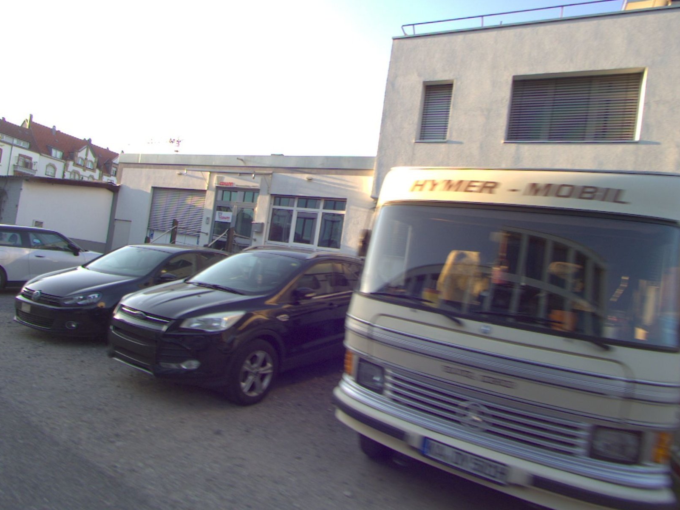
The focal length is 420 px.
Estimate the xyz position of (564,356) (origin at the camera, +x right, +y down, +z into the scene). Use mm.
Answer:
(1282, 562, 2435)

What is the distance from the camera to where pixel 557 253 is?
4.19 metres

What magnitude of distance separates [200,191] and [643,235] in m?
15.4

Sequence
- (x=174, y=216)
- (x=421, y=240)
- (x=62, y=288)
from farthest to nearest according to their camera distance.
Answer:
(x=174, y=216), (x=62, y=288), (x=421, y=240)

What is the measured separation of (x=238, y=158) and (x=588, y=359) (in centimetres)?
1423

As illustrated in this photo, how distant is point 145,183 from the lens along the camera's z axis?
676 inches

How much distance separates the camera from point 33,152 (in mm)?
74535

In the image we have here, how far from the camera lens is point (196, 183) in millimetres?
16087

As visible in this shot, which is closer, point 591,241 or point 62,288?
point 591,241

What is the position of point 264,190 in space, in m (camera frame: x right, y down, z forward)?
(-2.70, -2.19, 14.79)

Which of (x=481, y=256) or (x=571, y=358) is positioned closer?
(x=571, y=358)

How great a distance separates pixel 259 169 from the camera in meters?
15.0

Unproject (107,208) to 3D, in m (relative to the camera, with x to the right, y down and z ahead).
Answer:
(-9.98, -1.94, 17.68)

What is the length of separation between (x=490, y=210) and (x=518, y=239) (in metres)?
0.34

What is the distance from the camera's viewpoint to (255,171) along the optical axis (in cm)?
1369

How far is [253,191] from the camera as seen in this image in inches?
591

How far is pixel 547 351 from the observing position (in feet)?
8.16

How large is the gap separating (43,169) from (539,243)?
305 feet

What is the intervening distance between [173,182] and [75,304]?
12.0m

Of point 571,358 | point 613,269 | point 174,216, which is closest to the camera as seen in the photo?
point 571,358

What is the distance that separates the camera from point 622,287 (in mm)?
3956

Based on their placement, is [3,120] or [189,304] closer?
[189,304]

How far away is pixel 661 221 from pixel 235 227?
45.4 ft
